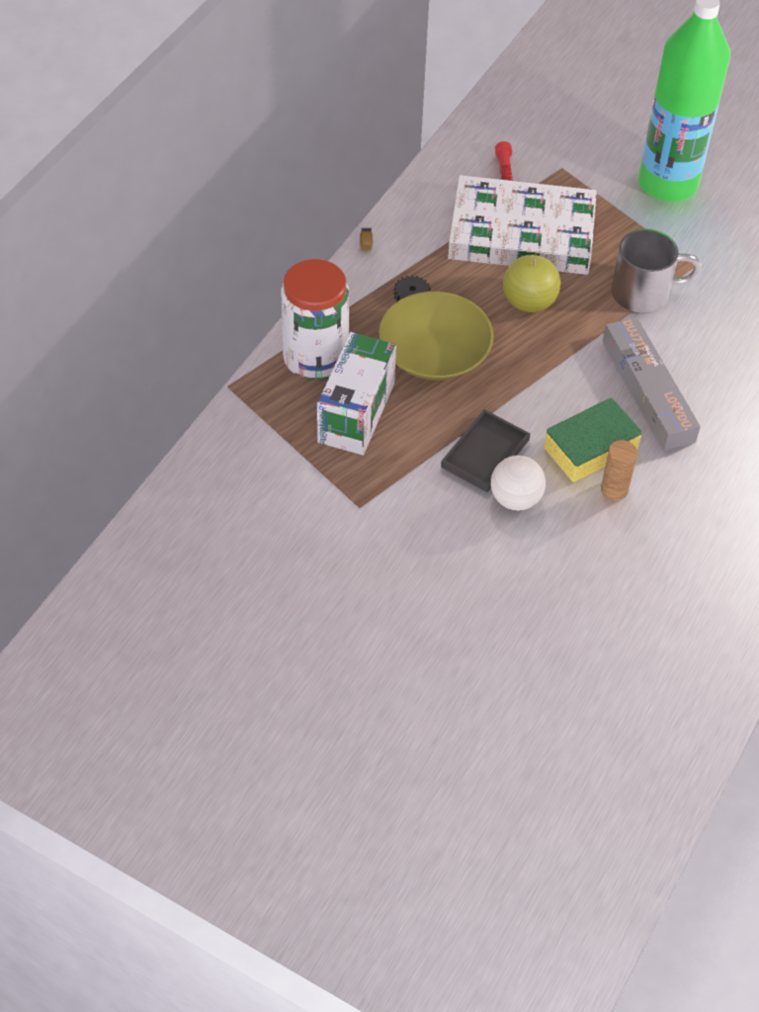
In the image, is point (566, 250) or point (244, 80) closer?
point (566, 250)

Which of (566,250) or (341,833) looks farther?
(566,250)

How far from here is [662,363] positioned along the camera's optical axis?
2.15 metres

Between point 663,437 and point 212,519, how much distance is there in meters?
0.57

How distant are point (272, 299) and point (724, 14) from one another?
934 millimetres

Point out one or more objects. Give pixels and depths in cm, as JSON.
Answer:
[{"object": "bowl", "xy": [437, 335], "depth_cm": 220.6}, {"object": "mug", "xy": [648, 270], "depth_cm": 218.0}]

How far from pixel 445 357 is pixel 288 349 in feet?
0.69

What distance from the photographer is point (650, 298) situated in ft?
7.29

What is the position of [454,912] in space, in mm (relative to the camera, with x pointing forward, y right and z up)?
(1744, 78, -427)

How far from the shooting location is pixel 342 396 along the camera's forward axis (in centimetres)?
204.5

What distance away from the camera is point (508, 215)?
7.546 feet

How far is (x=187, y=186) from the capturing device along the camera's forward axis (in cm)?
254.5

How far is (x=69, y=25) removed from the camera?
3823 millimetres

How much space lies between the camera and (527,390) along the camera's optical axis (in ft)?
7.09

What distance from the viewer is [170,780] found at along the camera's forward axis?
1.83 m

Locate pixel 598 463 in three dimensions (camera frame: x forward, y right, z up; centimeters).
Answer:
(207.3, 27.3, 5.4)

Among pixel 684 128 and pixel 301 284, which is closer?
pixel 301 284

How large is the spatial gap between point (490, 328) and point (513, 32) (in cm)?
189.1
